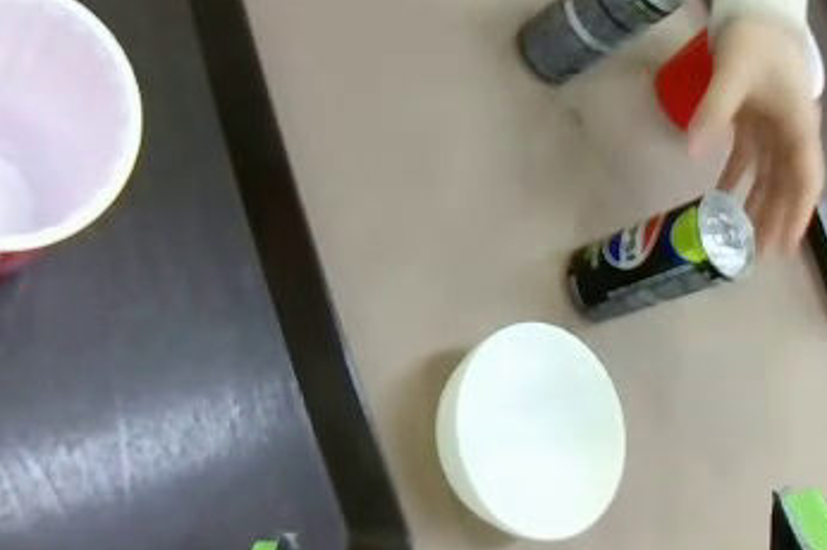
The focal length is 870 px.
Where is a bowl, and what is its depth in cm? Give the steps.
Location: (531, 417)
Opposite edges: (531, 324), (531, 539)
Span in the image = 539 - 324 = 215 px
Real span ~ 11.1 cm
Depth = focal length * real span / span in the image = 870 * 11.1 / 215 = 44.9 cm
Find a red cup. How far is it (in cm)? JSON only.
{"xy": [675, 70], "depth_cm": 66.0}
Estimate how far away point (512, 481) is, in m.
0.41
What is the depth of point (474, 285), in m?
0.50
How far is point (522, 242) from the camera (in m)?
0.54
